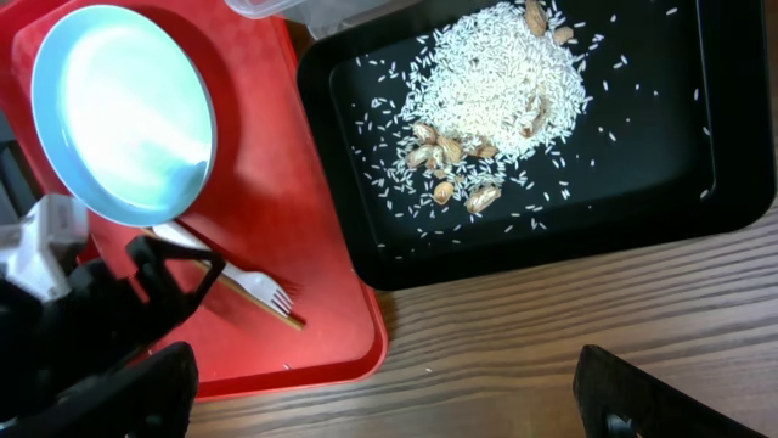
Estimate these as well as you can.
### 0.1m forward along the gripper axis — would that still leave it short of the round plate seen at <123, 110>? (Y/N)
Y

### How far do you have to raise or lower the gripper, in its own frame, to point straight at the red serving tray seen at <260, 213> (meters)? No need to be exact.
Move the gripper 0.07m down.

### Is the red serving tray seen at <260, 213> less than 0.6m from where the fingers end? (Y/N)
Y

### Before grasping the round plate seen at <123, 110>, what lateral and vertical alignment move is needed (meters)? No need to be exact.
Go 0.24m left and 0.01m up.

